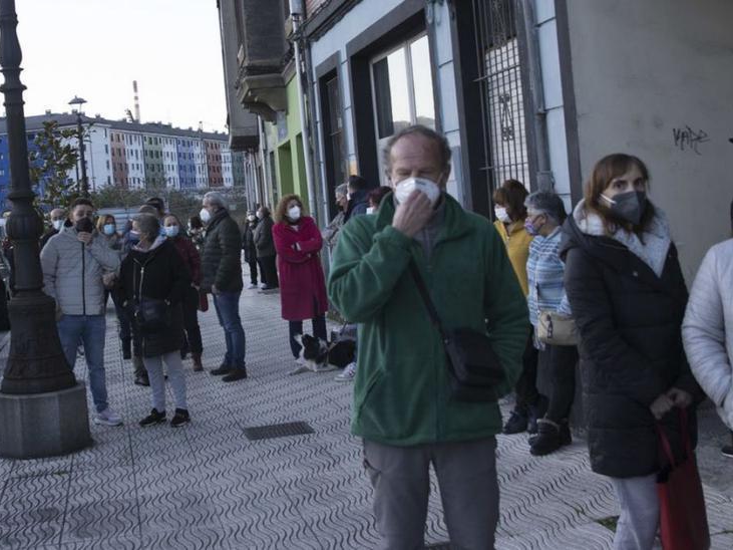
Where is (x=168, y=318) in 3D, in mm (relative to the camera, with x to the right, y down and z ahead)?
(-1509, 333, 9002)

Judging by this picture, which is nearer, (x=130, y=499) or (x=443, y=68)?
(x=130, y=499)

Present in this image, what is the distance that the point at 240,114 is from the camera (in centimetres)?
3078

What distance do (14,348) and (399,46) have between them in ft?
19.8

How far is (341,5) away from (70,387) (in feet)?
22.7

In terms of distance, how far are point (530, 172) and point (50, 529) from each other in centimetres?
421

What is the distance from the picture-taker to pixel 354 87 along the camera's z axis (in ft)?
46.4

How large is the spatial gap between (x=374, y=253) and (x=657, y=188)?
4.89 m

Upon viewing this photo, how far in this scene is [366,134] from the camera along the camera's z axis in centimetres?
1430

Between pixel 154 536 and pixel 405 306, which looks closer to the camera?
pixel 405 306

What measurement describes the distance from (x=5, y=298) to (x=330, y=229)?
995cm

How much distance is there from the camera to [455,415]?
351 centimetres

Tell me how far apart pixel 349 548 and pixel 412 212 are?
2717 mm

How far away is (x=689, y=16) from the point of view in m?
7.99

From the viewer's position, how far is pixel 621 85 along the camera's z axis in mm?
7831

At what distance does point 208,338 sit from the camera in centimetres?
1551

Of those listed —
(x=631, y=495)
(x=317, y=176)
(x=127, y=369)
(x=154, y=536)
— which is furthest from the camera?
(x=317, y=176)

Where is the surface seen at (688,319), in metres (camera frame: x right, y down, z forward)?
(1.05, 0.15, 3.87)

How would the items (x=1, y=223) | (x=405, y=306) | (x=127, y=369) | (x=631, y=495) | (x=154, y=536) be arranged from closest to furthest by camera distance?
1. (x=405, y=306)
2. (x=631, y=495)
3. (x=154, y=536)
4. (x=127, y=369)
5. (x=1, y=223)

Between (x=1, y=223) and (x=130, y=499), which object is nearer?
(x=130, y=499)

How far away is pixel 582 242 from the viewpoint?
412cm

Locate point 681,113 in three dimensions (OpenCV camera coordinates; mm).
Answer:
(2106, -1077, 7935)

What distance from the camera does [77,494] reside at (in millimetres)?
7178
